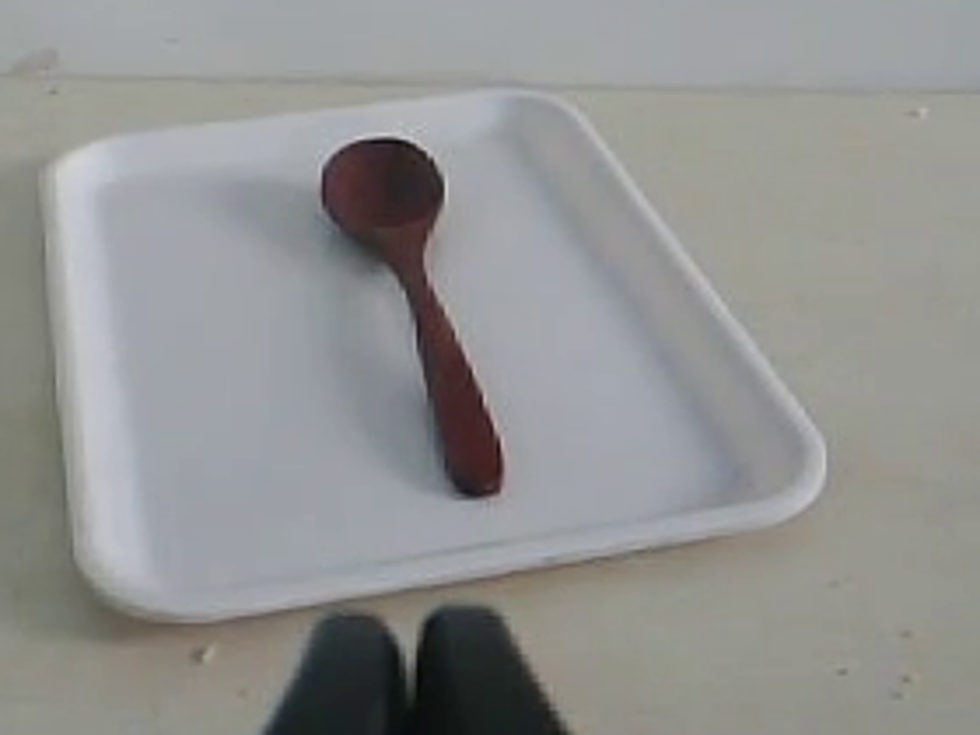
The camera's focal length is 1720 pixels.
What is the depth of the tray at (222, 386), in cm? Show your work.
Physical size ≈ 19.8 cm
Edges: (58, 394), (720, 299)
Apparent size = √((720 − 58)² + (394 − 299)²) = 669 px
Distance = focal length × physical size ÷ apparent size = 1720 × 19.8 ÷ 669 = 50.9 cm
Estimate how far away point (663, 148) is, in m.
0.632
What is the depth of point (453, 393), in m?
0.485
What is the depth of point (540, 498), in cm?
45.5
